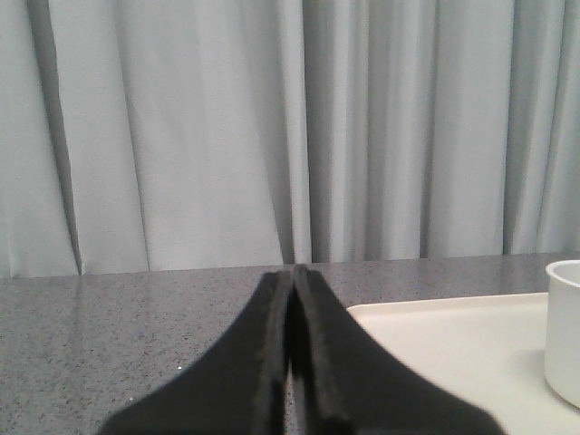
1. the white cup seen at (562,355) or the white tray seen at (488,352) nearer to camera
white cup
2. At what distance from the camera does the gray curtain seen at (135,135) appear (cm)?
60.8
